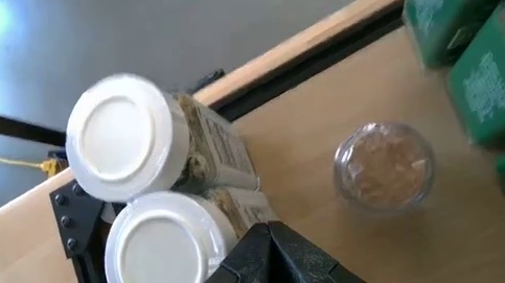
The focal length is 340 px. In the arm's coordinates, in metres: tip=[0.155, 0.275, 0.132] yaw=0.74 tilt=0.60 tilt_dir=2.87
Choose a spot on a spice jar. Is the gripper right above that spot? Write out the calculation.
Spice jar: at (150, 144)
Spot straight below the gripper: (306, 234)
Offset right in the picture ≈ -0.034 m
Offset up in the picture ≈ 0.031 m
Picture right, in the arm's axes = (cos(yaw), sin(yaw)) = (cos(0.74), sin(0.74)) = (0.738, 0.674)
Picture up, in the arm's axes = (-sin(yaw), cos(yaw)) = (-0.674, 0.738)
Move = offset right * picture right + offset up * picture up = -0.034 * (0.738, 0.674) + 0.031 * (-0.674, 0.738) = (-0.046, 0.000) m
New position = tip + move = (0.155, 0.275) + (-0.046, 0.000) = (0.109, 0.275) m
Distance to move = sqrt((-0.046)^2 + 0.000^2) = 0.046 m
Lined up (within 0.02 m)? 0.046 >= 0.02, so no
